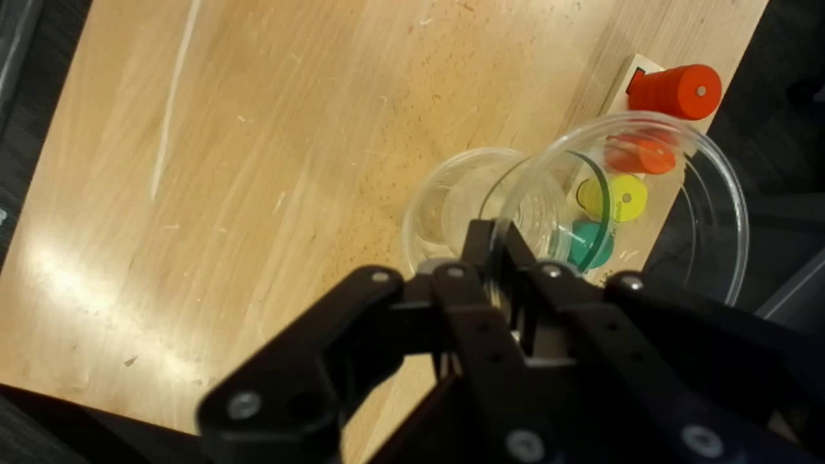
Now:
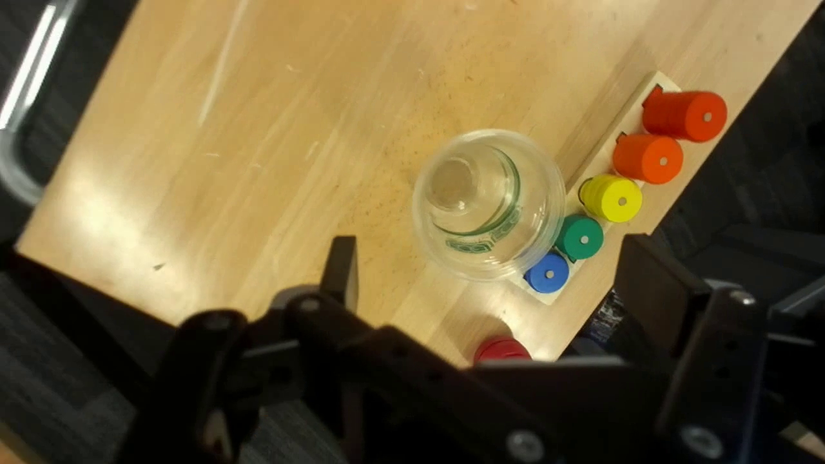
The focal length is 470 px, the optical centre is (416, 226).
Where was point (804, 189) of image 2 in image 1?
[796, 151]
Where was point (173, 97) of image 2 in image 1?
[117, 172]
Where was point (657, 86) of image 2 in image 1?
[638, 69]
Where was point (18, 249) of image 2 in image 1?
out of view
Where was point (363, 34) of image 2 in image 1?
[313, 69]
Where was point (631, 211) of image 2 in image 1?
[637, 206]
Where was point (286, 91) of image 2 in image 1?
[241, 144]
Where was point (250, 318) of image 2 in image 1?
hidden
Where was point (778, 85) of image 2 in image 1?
[748, 54]
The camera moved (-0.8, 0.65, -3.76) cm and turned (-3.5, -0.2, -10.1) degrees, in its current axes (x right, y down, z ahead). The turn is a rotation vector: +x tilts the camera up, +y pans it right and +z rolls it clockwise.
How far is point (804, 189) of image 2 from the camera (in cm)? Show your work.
Match in image 1: (796, 151)
Lens distortion: small
Corrected for the turn = (796, 151) rotated by (3.5, 0.2, 10.1) degrees = (811, 190)
Shift in x = 811 − 804 = 7 px, too small to triangulate
Estimated depth ≈ 164.0 cm
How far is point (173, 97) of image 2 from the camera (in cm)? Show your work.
Match in image 1: (117, 172)
Lens distortion: small
Corrected for the turn = (117, 172) rotated by (3.5, 0.2, 10.1) degrees = (132, 91)
Shift in x = 132 − 173 = -41 px
Pixels from centre = 132 − 416 = -284 px
Depth = (focal length × move right − pixels from centre × move ahead) / shift = (470 × (-0.8) − (-284) × (-3.76)) / (-41) = (-376 − 1067.84) / (-41) = -1443.84 / (-41) = 35.2 cm
